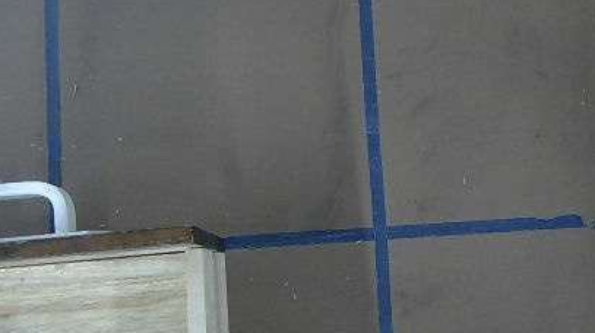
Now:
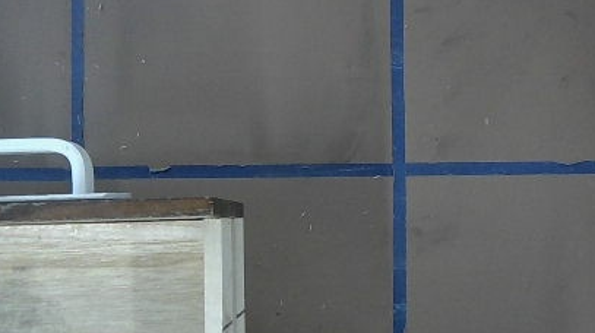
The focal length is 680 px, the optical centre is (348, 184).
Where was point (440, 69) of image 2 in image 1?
[415, 132]
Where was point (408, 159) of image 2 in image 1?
[389, 223]
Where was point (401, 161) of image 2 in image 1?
[382, 224]
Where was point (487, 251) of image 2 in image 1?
[473, 311]
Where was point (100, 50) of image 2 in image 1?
[76, 130]
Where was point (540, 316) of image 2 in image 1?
out of view
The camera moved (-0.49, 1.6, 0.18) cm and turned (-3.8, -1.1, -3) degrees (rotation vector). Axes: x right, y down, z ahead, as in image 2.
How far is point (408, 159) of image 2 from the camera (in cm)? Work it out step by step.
Same point in image 1: (389, 223)
Lens distortion: small
With the camera's turn undone = (389, 223) rotated by (3.8, 1.1, 3) degrees = (401, 180)
Disparity in y = 180 - 159 = 21 px
Pixels from centre = 180 - 184 = -4 px
Depth = (focal length * move down - pixels from centre * move ahead) / disparity = (680 * 1.6 - (-4) * 0.18) / 21 = (1088 - (-0.72)) / 21 = 1088.72 / 21 = 51.8 cm
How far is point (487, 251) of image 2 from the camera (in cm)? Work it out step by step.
Same point in image 1: (473, 311)
Lens distortion: small
With the camera's turn undone = (473, 311) rotated by (3.8, 1.1, 3) degrees = (480, 272)
Disparity in y = 272 - 251 = 21 px
Pixels from centre = 272 - 184 = 88 px
Depth = (focal length * move down - pixels from centre * move ahead) / disparity = (680 * 1.6 - 88 * 0.18) / 21 = (1088 - 15.84) / 21 = 1072.16 / 21 = 51.1 cm
